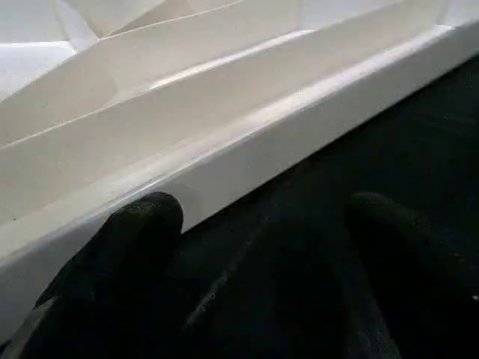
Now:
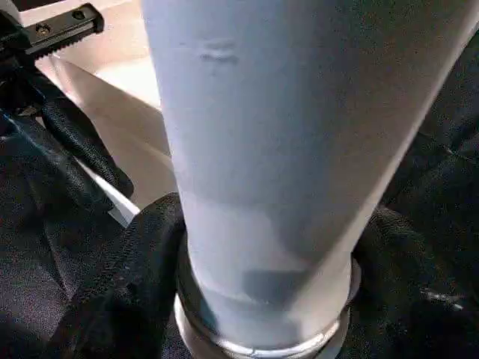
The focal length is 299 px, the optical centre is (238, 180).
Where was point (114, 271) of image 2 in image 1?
on the gripper
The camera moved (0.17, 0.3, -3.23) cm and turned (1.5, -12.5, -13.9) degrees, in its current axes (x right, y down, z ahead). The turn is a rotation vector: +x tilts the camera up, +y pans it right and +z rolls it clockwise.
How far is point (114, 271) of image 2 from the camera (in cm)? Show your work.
In image 1: it moves with the camera, so can't triangulate
Depth ≈ 6.7 cm
